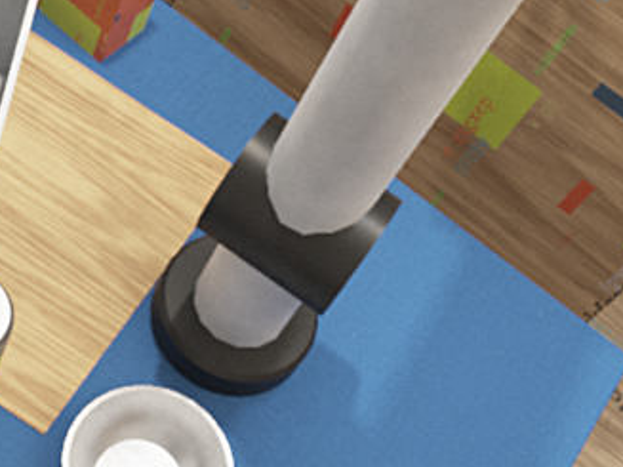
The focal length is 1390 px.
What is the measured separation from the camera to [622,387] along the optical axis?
1937mm

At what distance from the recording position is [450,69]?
0.745 meters

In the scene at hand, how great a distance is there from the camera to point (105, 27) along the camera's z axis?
3.654 ft

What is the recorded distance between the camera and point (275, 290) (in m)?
0.947

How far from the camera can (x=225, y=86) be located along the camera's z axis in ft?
3.878

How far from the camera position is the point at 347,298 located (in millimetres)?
1117
